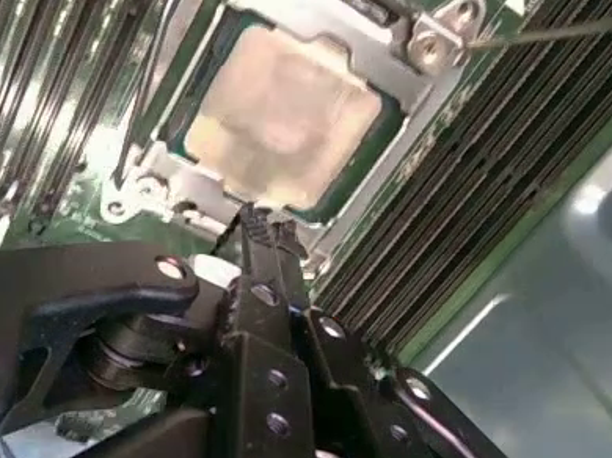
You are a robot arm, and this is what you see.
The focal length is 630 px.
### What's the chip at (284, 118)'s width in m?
0.043 m

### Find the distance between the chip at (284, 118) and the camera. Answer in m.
0.165 m

